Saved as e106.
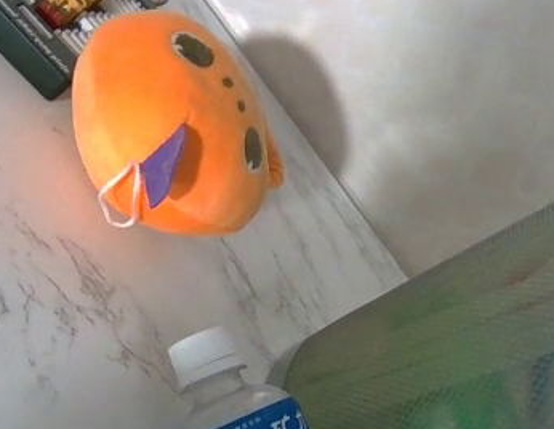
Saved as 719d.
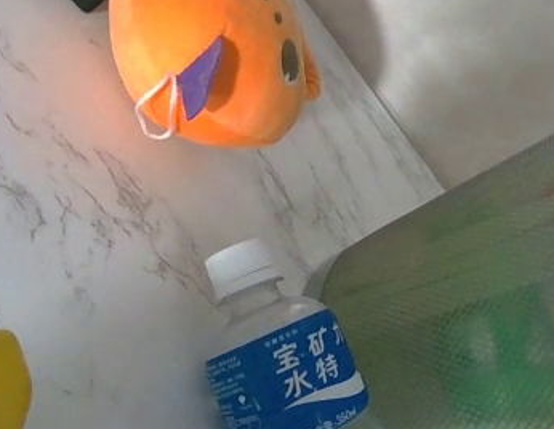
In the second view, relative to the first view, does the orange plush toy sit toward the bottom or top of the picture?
top
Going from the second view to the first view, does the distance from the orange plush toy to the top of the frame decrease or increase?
increase
